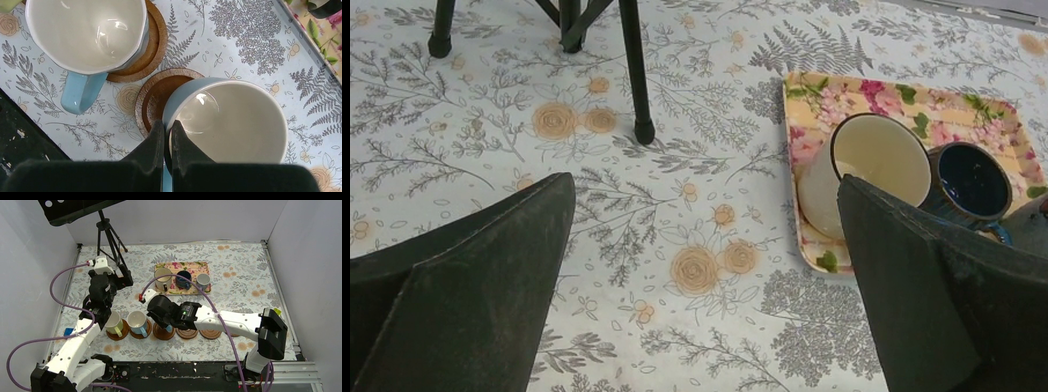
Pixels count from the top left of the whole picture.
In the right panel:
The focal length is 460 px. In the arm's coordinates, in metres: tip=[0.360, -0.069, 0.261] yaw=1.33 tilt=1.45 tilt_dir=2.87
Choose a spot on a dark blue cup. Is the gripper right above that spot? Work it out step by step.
Dark blue cup: at (972, 182)
Going straight down, the gripper lands at: (632, 319)
Gap right in the image ≈ 0.307 m
Gap up in the image ≈ 0.129 m
Image right, in the arm's axes = (cos(yaw), sin(yaw)) = (cos(1.33), sin(1.33)) = (0.238, 0.971)
Image up, in the arm's axes = (-sin(yaw), cos(yaw)) = (-0.971, 0.238)
Move = gap right · image right + gap up · image up = 0.307 · (0.238, 0.971) + 0.129 · (-0.971, 0.238) = (-0.052, 0.329) m
Target = tip + move = (0.360, -0.069) + (-0.052, 0.329) = (0.308, 0.260) m
Length of the move = √((-0.052)² + 0.329²) = 0.333 m
Lined up (within 0.02 m)? 0.333 ≥ 0.02, so no
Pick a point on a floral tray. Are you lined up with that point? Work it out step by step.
Floral tray: at (813, 98)
Going straight down, the gripper lands at: (632, 319)
Gap right in the image ≈ 0.170 m
Gap up in the image ≈ 0.228 m
Image right, in the arm's axes = (cos(yaw), sin(yaw)) = (cos(1.33), sin(1.33)) = (0.238, 0.971)
Image up, in the arm's axes = (-sin(yaw), cos(yaw)) = (-0.971, 0.238)
Move = gap right · image right + gap up · image up = 0.170 · (0.238, 0.971) + 0.228 · (-0.971, 0.238) = (-0.181, 0.219) m
Target = tip + move = (0.360, -0.069) + (-0.181, 0.219) = (0.179, 0.150) m
Length of the move = √((-0.181)² + 0.219²) = 0.284 m
Lined up (within 0.02 m)? 0.284 ≥ 0.02, so no
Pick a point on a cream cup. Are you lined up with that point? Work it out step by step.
Cream cup: at (865, 168)
Going straight down, the gripper lands at: (632, 319)
Gap right in the image ≈ 0.205 m
Gap up in the image ≈ 0.140 m
Image right, in the arm's axes = (cos(yaw), sin(yaw)) = (cos(1.33), sin(1.33)) = (0.238, 0.971)
Image up, in the arm's axes = (-sin(yaw), cos(yaw)) = (-0.971, 0.238)
Move = gap right · image right + gap up · image up = 0.205 · (0.238, 0.971) + 0.140 · (-0.971, 0.238) = (-0.087, 0.232) m
Target = tip + move = (0.360, -0.069) + (-0.087, 0.232) = (0.273, 0.163) m
Length of the move = √((-0.087)² + 0.232²) = 0.248 m
Lined up (within 0.02 m)? 0.248 ≥ 0.02, so no
